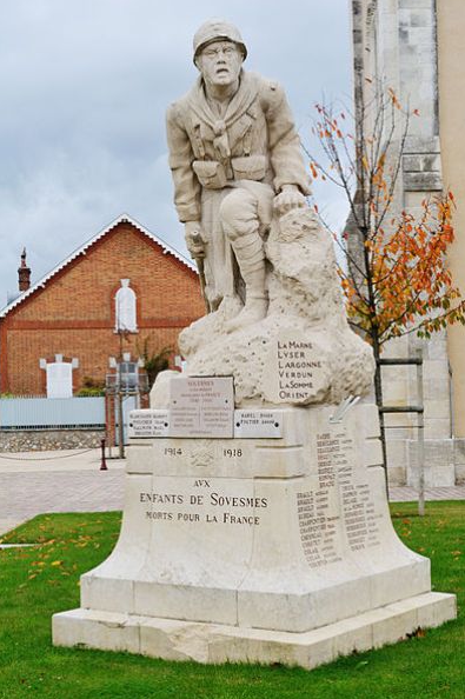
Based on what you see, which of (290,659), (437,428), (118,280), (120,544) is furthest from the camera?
(118,280)

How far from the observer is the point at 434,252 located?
1539 centimetres

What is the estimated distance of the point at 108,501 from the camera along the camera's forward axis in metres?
19.3

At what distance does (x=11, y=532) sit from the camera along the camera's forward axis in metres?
14.8

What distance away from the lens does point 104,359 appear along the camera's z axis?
46.8 meters

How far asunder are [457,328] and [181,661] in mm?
14466

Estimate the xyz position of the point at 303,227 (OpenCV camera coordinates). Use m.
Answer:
(0.51, -0.88, 7.79)

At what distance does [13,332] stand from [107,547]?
35071mm

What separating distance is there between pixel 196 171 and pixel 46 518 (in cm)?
944

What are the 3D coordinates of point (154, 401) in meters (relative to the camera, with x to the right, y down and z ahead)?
(-0.57, 0.38, 7.91)

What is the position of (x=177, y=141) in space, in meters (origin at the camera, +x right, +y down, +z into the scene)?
(-0.42, -1.59, 8.31)

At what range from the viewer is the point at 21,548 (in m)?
12.9

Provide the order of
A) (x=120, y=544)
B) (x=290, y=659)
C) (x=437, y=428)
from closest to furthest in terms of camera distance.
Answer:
(x=290, y=659) → (x=120, y=544) → (x=437, y=428)

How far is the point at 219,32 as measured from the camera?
7.87m

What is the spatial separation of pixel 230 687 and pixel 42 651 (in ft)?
5.81

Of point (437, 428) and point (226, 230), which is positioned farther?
point (437, 428)

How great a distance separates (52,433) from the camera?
134ft

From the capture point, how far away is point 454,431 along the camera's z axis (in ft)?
66.2

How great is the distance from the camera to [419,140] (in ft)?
66.4

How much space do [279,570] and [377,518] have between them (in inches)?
49.7

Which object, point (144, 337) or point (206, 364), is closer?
point (206, 364)

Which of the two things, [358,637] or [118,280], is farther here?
[118,280]

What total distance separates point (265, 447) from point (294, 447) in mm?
192
